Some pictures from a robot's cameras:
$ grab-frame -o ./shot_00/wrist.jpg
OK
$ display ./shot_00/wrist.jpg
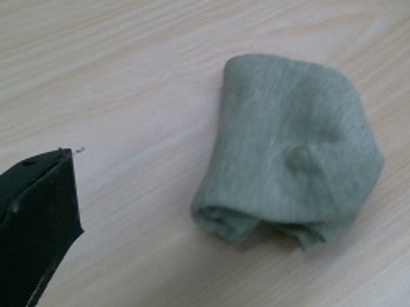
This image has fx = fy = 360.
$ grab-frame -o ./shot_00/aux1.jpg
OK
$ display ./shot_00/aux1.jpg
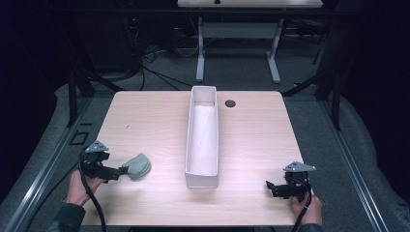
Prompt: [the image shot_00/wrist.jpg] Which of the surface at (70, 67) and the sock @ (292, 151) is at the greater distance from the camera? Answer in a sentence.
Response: In terms of distance to the camera, between the surface at (70, 67) and the sock @ (292, 151) the larger belongs to the surface at (70, 67).

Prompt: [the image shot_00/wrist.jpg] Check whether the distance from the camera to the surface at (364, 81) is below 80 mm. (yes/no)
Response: no

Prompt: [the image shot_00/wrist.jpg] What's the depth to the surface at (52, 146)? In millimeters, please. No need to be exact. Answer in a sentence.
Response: The range from the camera to the surface at (52, 146) is 175 mm.

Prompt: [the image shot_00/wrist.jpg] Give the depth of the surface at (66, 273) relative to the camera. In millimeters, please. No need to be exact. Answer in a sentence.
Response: The surface at (66, 273) sits 154 mm from the camera.

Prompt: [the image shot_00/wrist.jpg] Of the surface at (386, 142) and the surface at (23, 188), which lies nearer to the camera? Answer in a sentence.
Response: From the camera's viewpoint, the closer of the surface at (386, 142) and the surface at (23, 188) is the surface at (23, 188).

